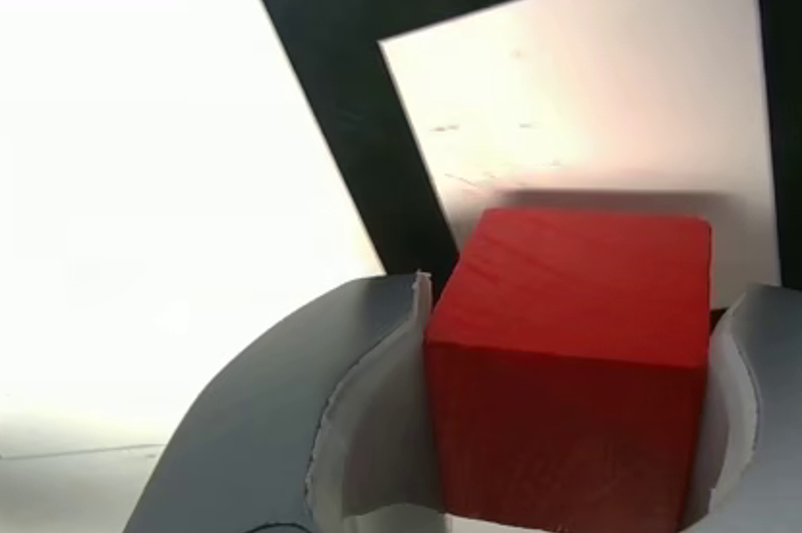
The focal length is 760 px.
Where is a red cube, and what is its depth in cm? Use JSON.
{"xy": [567, 327], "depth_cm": 10.6}
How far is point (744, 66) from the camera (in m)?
0.124
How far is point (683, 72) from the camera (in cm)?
12.6
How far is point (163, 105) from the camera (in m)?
0.150
